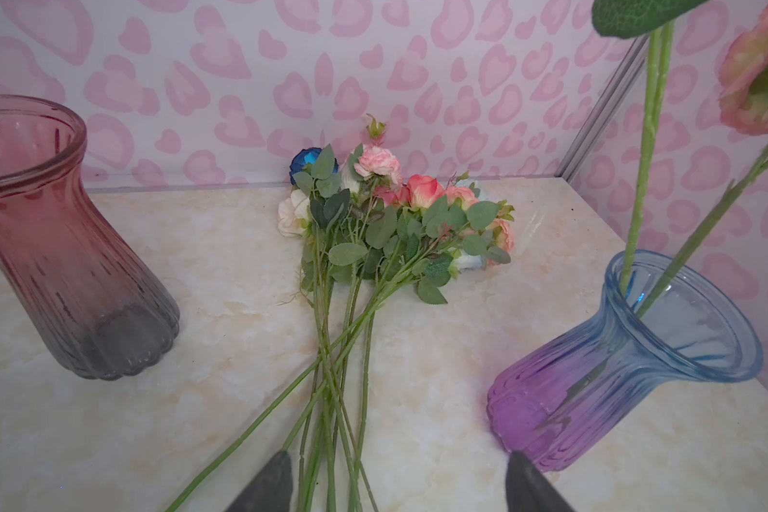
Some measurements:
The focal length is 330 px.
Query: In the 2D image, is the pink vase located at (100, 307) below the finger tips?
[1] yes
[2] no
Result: [2]
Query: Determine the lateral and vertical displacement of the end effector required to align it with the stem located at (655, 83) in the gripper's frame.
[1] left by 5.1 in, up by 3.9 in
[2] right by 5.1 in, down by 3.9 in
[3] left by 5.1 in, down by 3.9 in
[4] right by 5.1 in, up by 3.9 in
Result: [4]
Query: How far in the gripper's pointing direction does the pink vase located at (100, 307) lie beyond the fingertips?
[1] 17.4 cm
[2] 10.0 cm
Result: [1]
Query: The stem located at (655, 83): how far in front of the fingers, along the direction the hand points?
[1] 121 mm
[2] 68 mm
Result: [1]
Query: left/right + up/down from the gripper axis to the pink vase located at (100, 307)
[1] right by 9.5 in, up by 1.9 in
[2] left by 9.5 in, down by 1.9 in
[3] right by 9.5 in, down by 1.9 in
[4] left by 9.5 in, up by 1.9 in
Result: [2]
